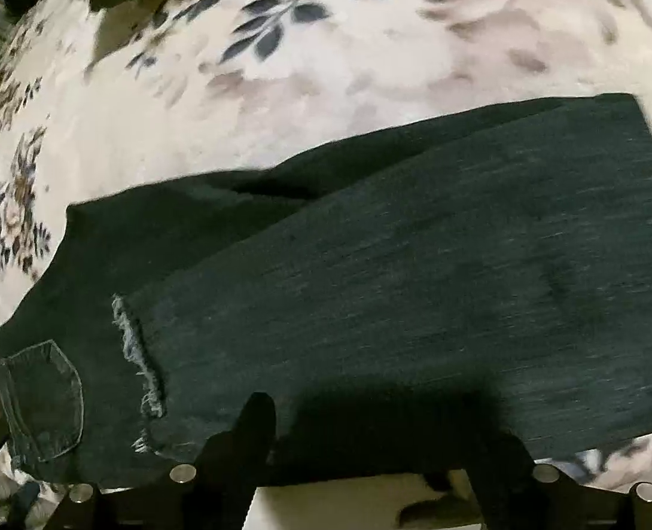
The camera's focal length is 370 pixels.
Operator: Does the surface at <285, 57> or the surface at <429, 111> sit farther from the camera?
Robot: surface at <285, 57>
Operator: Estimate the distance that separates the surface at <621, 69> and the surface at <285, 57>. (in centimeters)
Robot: 20.7
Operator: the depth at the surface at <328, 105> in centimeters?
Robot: 19.9
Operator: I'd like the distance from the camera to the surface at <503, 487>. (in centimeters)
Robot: 6.7
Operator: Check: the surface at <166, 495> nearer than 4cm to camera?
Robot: No
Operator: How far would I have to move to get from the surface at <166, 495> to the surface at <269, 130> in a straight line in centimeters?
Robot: 19.8
